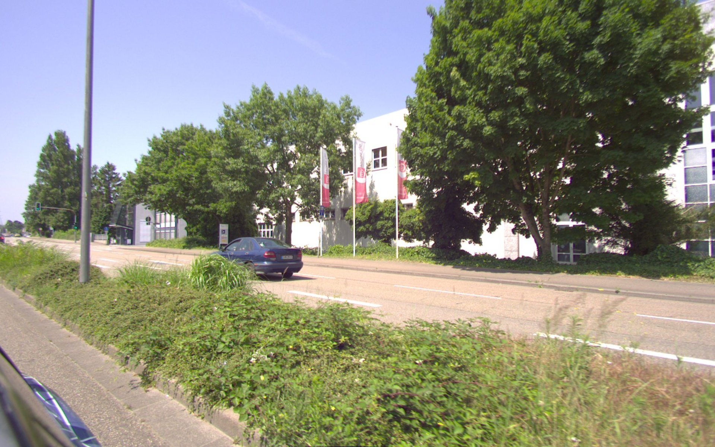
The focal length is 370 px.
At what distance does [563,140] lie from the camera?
619 inches

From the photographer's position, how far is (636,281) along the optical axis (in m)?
11.6

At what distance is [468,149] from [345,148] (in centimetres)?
2121

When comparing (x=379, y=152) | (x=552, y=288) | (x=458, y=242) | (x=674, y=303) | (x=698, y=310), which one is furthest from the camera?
(x=379, y=152)

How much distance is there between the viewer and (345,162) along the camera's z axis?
33.6 meters

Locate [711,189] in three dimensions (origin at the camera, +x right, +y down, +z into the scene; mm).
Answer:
(18517, -1637, 19125)

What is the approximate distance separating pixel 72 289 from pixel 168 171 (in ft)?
121

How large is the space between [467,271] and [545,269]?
3.08m

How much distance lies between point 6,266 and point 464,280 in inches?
563

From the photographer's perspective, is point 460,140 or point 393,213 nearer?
point 460,140

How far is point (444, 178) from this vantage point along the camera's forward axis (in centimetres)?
1791

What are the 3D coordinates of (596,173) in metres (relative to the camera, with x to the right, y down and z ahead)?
(10.65, -2.09, 16.20)

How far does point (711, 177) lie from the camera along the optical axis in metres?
19.2

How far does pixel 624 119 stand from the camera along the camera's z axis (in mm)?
11950

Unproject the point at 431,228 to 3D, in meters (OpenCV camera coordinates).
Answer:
(4.56, 0.37, 21.18)

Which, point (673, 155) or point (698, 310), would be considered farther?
point (673, 155)

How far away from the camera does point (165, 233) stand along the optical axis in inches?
2891

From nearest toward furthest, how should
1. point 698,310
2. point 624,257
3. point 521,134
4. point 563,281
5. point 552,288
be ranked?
point 698,310 → point 552,288 → point 563,281 → point 521,134 → point 624,257

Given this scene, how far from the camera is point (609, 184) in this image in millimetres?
14638

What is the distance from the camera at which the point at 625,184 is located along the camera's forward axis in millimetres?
14247

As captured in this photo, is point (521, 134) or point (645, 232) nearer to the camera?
point (521, 134)

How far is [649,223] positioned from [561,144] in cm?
456

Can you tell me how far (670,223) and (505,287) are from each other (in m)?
9.20
